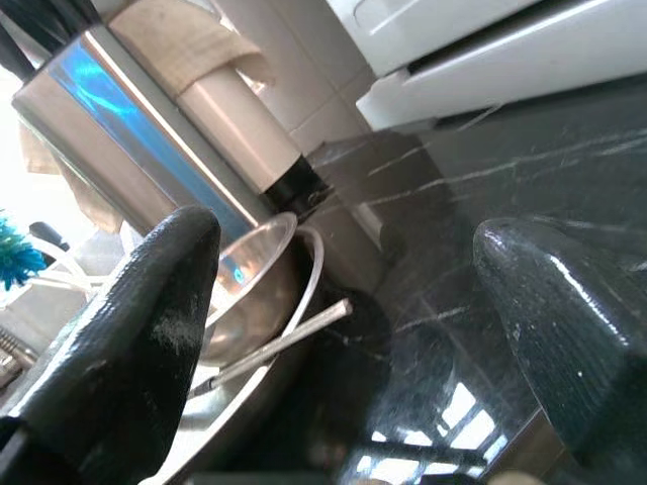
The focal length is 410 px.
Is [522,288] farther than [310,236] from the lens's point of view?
No

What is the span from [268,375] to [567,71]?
11.59 inches

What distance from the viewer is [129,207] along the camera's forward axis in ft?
1.207

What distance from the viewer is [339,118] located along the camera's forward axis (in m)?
0.678

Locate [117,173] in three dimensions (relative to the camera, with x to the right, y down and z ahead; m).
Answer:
(-0.183, -0.055, 0.354)

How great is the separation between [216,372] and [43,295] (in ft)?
1.574

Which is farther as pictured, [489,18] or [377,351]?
[489,18]

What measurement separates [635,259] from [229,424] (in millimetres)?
153

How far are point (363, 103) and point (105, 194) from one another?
0.359m

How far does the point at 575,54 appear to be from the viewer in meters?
0.277

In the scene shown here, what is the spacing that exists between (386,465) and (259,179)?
398 millimetres

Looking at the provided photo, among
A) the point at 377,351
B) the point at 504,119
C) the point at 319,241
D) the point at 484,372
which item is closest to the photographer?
the point at 484,372

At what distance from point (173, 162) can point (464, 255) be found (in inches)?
10.77

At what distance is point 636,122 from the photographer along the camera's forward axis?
0.575ft

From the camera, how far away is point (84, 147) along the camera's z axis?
1.136ft

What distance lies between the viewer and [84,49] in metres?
0.325

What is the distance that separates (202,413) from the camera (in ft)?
0.674

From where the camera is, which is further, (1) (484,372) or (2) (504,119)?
(2) (504,119)

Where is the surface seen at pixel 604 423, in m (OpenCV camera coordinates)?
(0.043, 0.029, 0.061)

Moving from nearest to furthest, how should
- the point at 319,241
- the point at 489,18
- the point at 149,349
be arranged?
the point at 149,349
the point at 319,241
the point at 489,18

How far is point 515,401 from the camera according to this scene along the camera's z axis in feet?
0.362

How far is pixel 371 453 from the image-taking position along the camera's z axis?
0.130 meters

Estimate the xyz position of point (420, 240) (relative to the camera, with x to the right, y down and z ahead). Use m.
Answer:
(0.051, 0.003, 0.213)
